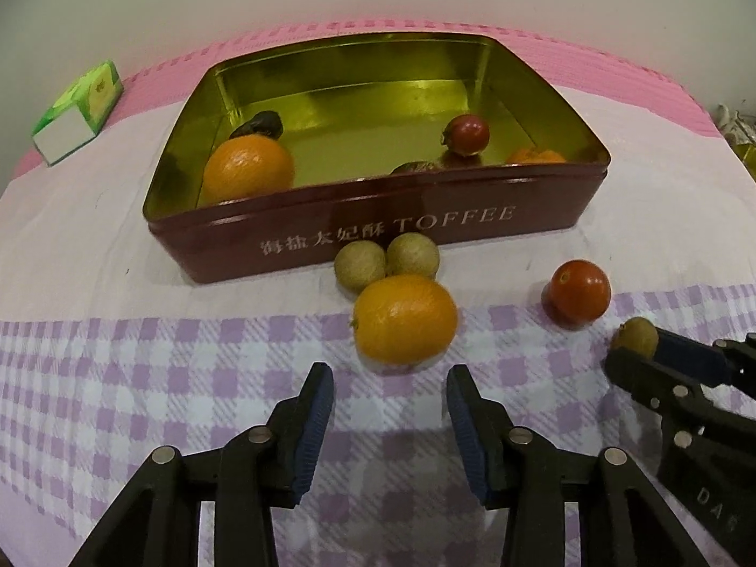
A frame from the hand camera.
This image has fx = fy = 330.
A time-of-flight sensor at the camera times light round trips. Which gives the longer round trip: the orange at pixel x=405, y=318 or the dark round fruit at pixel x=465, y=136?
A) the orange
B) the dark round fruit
B
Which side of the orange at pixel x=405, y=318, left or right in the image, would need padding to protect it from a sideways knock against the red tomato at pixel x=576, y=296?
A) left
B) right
B
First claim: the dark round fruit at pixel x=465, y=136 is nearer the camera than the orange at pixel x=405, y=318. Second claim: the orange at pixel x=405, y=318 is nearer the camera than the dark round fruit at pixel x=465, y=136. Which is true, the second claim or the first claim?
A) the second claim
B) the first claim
A
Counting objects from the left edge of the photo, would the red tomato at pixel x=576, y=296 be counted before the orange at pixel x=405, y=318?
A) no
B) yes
A
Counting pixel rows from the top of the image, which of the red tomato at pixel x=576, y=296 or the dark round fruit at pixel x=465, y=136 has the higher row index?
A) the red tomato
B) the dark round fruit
A
